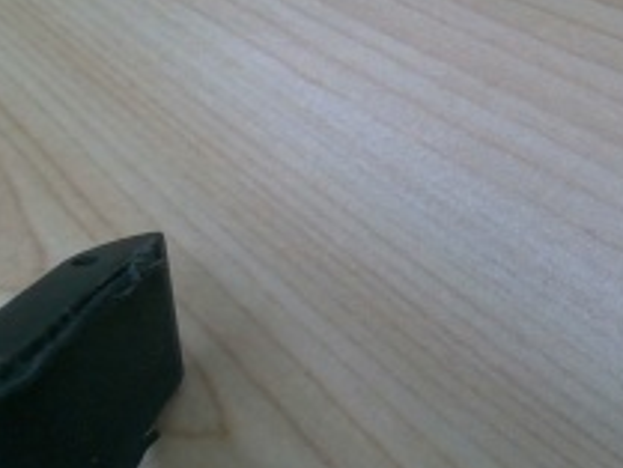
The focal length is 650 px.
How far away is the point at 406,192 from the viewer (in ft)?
0.356

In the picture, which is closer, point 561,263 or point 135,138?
point 561,263

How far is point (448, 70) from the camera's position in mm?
118

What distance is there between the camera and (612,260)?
3.83 inches

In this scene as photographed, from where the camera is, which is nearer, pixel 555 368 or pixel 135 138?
pixel 555 368

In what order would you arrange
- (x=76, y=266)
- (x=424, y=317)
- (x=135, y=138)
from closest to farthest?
(x=76, y=266)
(x=424, y=317)
(x=135, y=138)

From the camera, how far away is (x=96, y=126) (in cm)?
12.4

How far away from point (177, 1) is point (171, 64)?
0.053 ft

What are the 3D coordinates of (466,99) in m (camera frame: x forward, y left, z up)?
(0.114, -0.028, 0.024)

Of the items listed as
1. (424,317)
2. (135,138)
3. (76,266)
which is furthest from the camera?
(135,138)

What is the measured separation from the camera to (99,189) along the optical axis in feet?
0.389

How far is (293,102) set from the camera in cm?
12.0

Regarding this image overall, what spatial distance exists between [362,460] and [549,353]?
0.031m

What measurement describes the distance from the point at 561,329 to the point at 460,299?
0.053 ft

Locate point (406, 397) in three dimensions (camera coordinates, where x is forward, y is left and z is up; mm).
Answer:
(95, -14, -24)

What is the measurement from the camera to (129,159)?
4.74 inches

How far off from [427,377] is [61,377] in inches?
1.98

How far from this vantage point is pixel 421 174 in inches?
4.31

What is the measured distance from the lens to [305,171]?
0.372ft

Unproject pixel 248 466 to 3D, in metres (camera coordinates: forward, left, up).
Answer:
(0.095, 0.008, -0.032)

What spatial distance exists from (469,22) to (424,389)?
0.233ft

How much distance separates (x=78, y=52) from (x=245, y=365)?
2.82 inches
